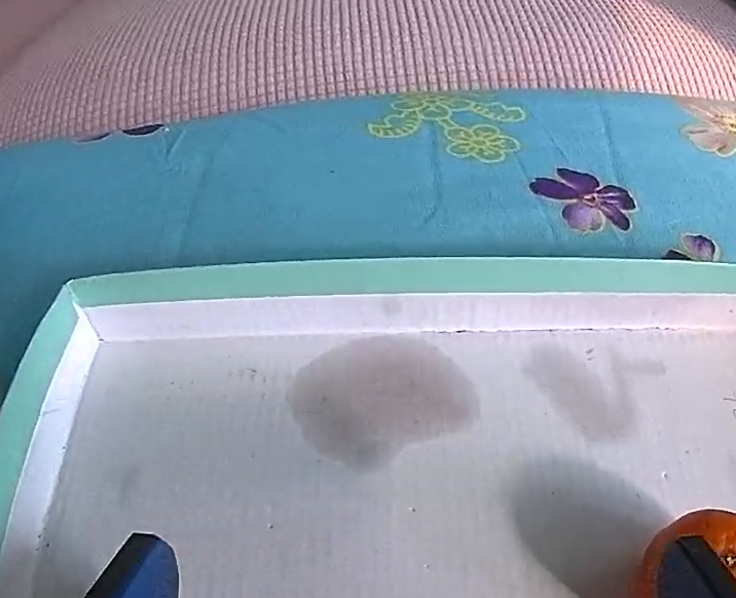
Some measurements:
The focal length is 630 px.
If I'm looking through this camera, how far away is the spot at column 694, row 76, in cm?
about 39.6 cm

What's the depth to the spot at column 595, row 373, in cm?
about 20.4 cm

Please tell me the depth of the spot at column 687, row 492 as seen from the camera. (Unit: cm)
about 17.0 cm

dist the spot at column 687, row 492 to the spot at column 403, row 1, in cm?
about 40.3 cm

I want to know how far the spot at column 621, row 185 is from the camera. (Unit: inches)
about 11.0 in

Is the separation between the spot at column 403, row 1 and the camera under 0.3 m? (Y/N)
N

